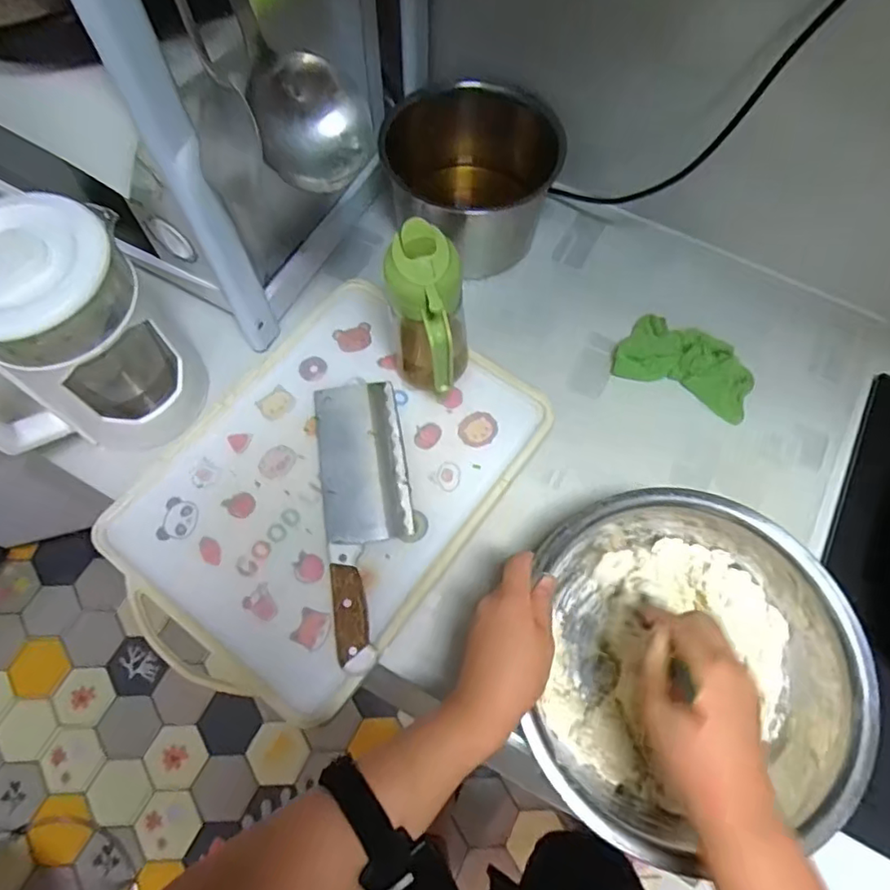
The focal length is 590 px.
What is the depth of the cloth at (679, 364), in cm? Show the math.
Edges: (623, 339), (751, 392)
Real size ≈ 14.7 cm
Size in pixels = √((751 - 623)² + (392 - 339)²) = 139 px
Distance from the camera = focal length · real size / size in pixels = 590 · 14.7 / 139 = 62.4 cm
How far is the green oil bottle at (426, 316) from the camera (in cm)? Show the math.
Edges: (417, 217), (434, 393)
Real size ≈ 16.0 cm
Size in pixels = √((434 - 417)² + (393 - 217)²) = 177 px
Distance from the camera = focal length · real size / size in pixels = 590 · 16.0 / 177 = 53.3 cm
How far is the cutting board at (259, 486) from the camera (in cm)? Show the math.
Edges: (481, 355), (229, 691)
Real size ≈ 40.5 cm
Size in pixels = √((481 - 229)² + (691 - 355)²) = 420 px
Distance from the camera = focal length · real size / size in pixels = 590 · 40.5 / 420 = 56.9 cm
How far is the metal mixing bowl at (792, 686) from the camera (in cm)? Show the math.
Edges: (700, 491), (700, 876)
Real size ≈ 31.8 cm
Size in pixels = 876 - 491 = 385 px
Distance from the camera = focal length · real size / size in pixels = 590 · 31.8 / 385 = 48.7 cm
